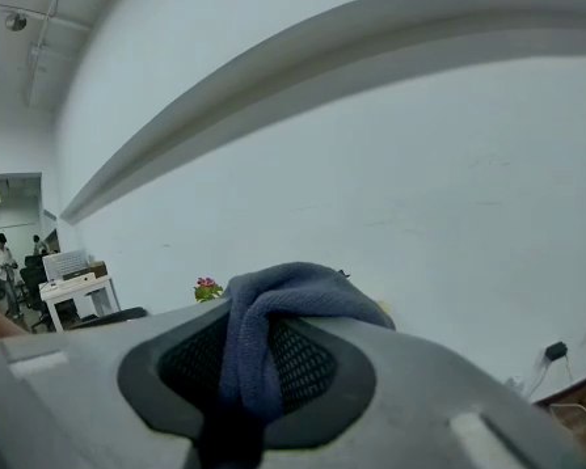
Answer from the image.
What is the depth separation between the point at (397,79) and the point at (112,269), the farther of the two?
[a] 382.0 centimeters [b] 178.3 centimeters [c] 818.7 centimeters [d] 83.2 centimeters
[d] 83.2 centimeters
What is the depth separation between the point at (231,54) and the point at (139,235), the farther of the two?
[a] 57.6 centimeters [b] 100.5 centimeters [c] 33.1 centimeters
[a] 57.6 centimeters
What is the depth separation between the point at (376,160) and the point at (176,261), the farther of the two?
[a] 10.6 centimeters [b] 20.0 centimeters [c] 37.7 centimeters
[c] 37.7 centimeters
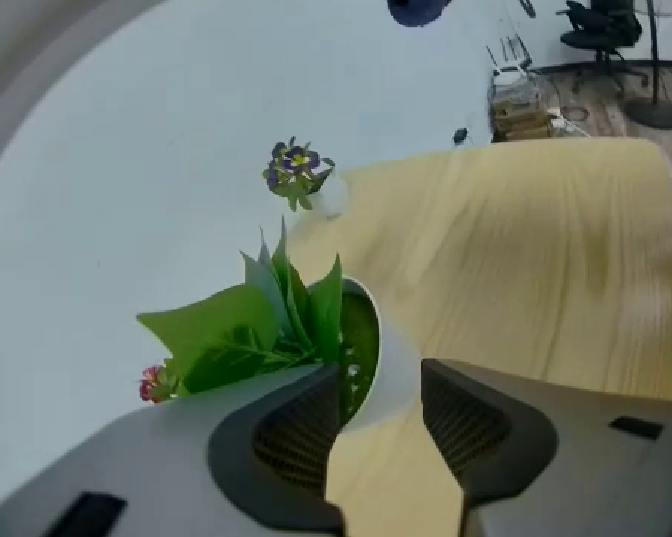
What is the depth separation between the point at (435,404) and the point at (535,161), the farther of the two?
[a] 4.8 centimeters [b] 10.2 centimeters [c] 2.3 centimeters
[b] 10.2 centimeters
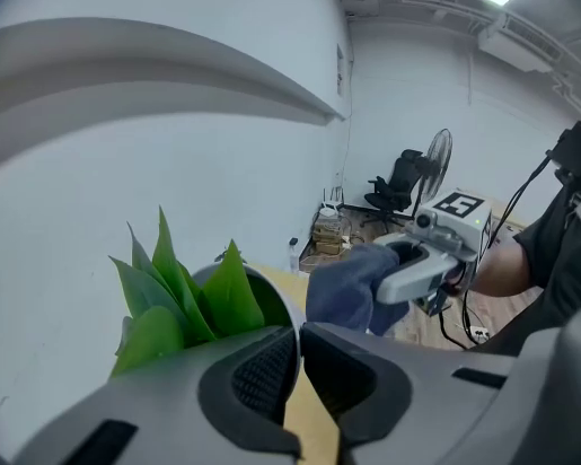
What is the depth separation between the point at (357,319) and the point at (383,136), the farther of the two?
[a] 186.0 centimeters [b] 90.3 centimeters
[a] 186.0 centimeters
